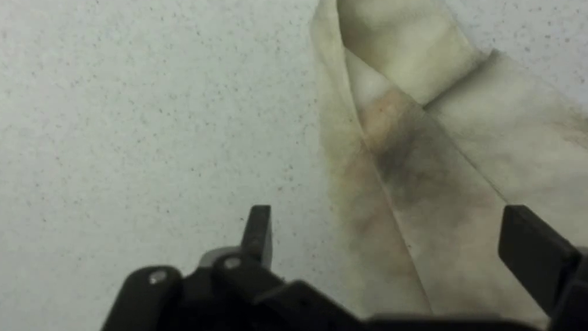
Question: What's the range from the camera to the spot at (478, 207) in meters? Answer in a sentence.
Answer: The camera is 0.27 m from the spot at (478, 207).

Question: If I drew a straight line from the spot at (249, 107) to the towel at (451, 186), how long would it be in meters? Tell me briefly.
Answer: approx 0.14 m

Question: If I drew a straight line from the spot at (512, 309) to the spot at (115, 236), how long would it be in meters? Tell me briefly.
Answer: Approximately 0.29 m.

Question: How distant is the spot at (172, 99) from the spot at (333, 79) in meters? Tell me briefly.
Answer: Estimated: 0.11 m.

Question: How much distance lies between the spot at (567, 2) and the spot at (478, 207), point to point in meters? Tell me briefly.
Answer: About 0.13 m apart.

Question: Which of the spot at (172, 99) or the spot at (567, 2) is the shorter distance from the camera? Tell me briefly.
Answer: Closer: the spot at (567, 2)

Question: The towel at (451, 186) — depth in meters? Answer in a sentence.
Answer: I'd say 0.27 m.

